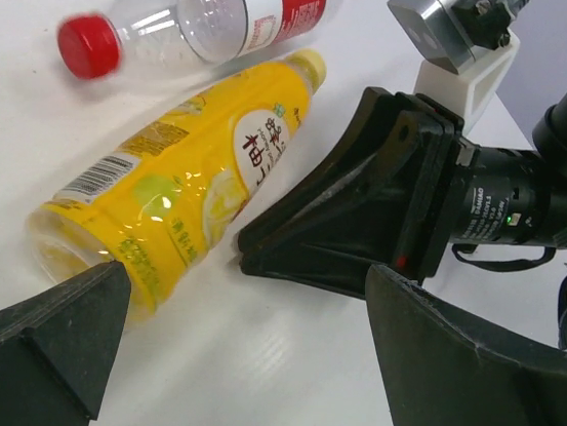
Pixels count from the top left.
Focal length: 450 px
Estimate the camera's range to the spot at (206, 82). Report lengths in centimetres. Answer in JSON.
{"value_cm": 30.8}
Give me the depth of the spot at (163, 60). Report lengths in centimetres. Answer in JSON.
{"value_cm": 28.9}
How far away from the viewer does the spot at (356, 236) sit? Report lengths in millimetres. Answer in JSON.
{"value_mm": 227}
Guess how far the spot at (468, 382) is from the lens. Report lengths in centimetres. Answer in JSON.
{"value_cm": 7.6}
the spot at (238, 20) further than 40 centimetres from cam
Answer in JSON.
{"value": false}
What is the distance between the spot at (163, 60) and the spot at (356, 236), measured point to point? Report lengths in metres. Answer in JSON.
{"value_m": 0.173}
